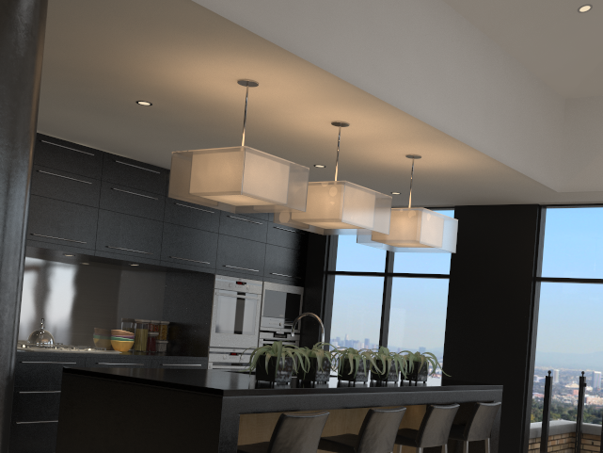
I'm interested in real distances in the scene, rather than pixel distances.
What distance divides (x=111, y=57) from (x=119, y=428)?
1.96 metres

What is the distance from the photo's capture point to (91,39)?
14.4 feet

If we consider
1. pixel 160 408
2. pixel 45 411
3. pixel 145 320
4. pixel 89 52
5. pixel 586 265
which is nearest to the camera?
pixel 160 408

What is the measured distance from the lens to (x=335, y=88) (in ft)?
15.7

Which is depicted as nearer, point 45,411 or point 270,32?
point 270,32

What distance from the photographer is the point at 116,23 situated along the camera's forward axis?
411 centimetres

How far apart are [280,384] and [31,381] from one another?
117 inches

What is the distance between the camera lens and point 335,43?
4.55m

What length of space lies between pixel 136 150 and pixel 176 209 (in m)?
0.91

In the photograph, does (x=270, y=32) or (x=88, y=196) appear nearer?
(x=270, y=32)

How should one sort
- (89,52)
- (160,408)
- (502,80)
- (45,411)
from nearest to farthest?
(160,408), (89,52), (502,80), (45,411)

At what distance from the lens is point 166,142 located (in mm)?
6667

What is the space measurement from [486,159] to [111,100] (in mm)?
2667

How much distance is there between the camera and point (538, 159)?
6.77m

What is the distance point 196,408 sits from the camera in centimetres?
390

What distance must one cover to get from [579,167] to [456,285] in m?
1.77

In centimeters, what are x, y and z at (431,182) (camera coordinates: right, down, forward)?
(113, -38, 722)

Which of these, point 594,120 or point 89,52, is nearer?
point 89,52

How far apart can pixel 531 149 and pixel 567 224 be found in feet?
4.36

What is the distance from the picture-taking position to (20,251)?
10.2 feet

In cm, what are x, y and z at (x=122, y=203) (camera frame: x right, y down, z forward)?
(-153, -18, 735)

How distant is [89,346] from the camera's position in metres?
7.88

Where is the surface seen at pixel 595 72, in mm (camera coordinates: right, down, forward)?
(2388, -1255, 6763)
